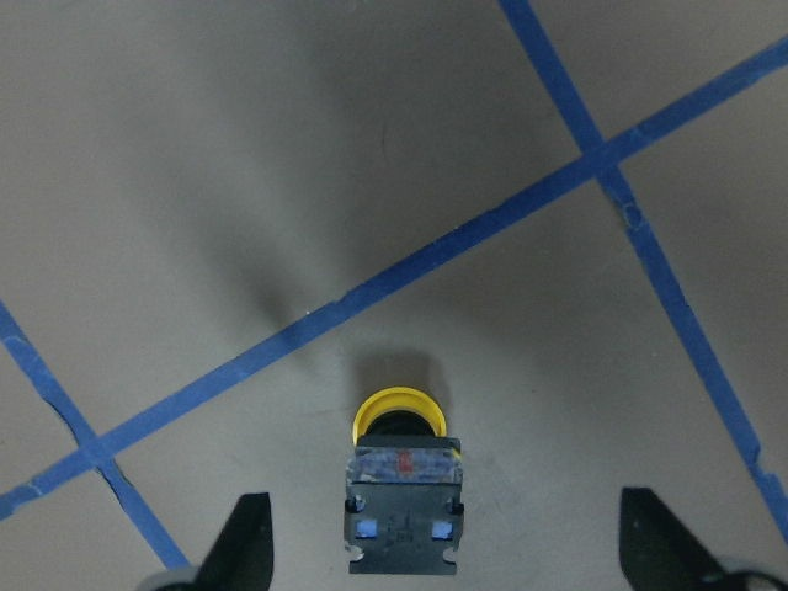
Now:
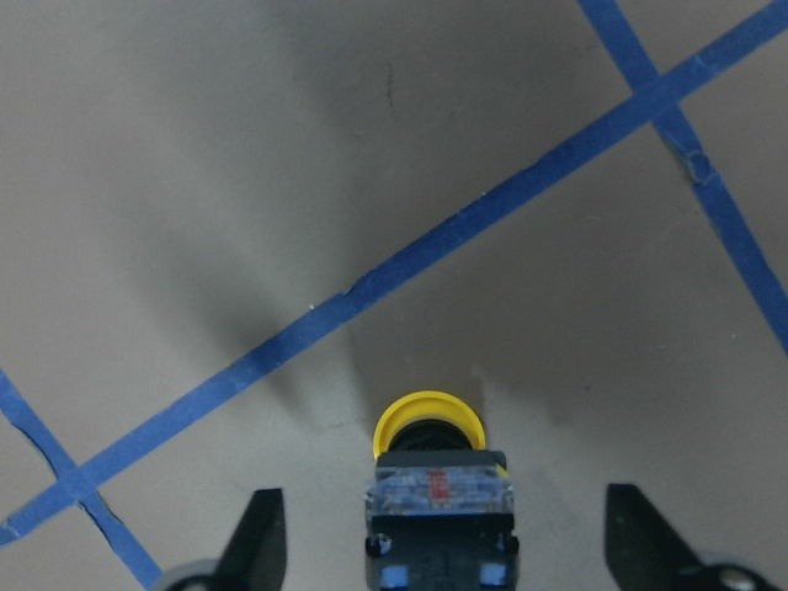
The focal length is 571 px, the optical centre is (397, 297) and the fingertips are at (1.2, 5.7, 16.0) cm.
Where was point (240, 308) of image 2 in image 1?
[246, 311]
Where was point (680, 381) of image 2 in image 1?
[609, 388]
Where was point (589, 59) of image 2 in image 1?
[548, 125]
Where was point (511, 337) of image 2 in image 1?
[473, 346]
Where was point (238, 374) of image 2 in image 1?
[241, 366]
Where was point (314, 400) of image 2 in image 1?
[305, 390]
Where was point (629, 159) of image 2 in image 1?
[577, 206]
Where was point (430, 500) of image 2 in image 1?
[397, 472]
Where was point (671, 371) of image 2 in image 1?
[602, 380]
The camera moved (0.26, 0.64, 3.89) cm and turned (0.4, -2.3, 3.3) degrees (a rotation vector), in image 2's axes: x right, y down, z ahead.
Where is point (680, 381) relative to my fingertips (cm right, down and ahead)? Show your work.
In image 1: (609, 388)
Lens distortion: small
With the camera's turn undone = (609, 388) rotated by (-0.4, 2.3, -3.3) degrees = (641, 380)
Parallax in x = 641 - 680 = -39 px
Pixels from centre = 641 - 397 = 244 px
Depth = (focal length · move right - pixels from centre · move ahead) / parallax = (571 · 0.26 - 244 · 3.89) / (-39) = (148.46 - 949.16) / (-39) = -800.7 / (-39) = 20.5 cm
Right of the camera = (x - centre x) · depth / focal length = (680 - 397) · 20.5 / 571 = 10.2 cm
Down from the camera = (y - centre y) · depth / focal length = (381 - 297) · 20.5 / 571 = 3.0 cm
From the fingertips = (right, down, depth) - fingertips = (10.2, 3.0, 20.5) - (1.2, 5.7, 16.0) = (9.0, -2.7, 4.5) cm
If I closed now, would that point be between the fingertips? no
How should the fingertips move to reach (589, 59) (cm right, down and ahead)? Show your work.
In image 1: (548, 125)
Lens distortion: small
With the camera's turn undone = (548, 125) rotated by (-0.4, 2.3, -3.3) degrees = (562, 118)
Parallax in y = 118 - 59 = 59 px
Pixels from centre = 118 - 297 = -179 px
Depth = (focal length · move down - pixels from centre · move ahead) / parallax = (571 · 0.64 - (-179) · 3.89) / 59 = (365.44 - (-696.31)) / 59 = 1061.75 / 59 = 18.0 cm
Right of the camera = (x - centre x) · depth / focal length = (589 - 397) · 18.0 / 571 = 6.1 cm
Down from the camera = (y - centre y) · depth / focal length = (59 - 297) · 18.0 / 571 = -7.5 cm
From the fingertips = (right, down, depth) - fingertips = (6.1, -7.5, 18.0) - (1.2, 5.7, 16.0) = (4.9, -13.2, 2.0) cm
If I closed now, would that point be between the fingertips? no
